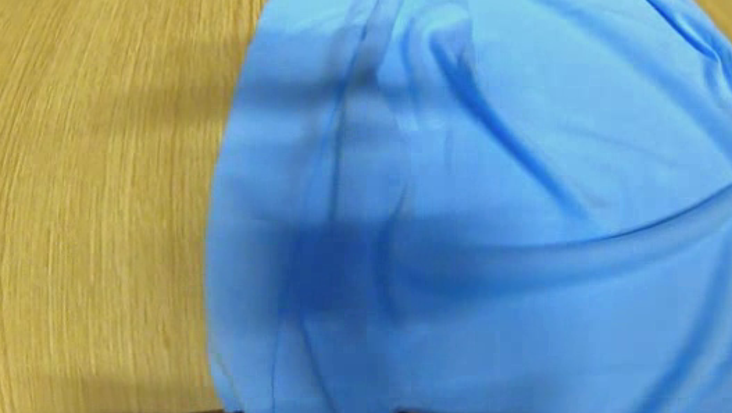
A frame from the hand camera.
(1) depth from camera for point 675,142
(in centimetres) Just the number.
Solution: 18.9
(2) Point 614,320 from point 434,49, distance? (in centimetres) Just the number.
Solution: 14.9
(3) What's the range from the camera to point 434,49? (in centimetres) Just the number.
Solution: 18.7
(4) I need the actual distance from point 666,191 to point 100,25, not the on-screen one. (in centimetres) Just the number.
Solution: 30.3
(5) distance from camera to point 68,369? (in centimetres) Just the number.
Solution: 12.6
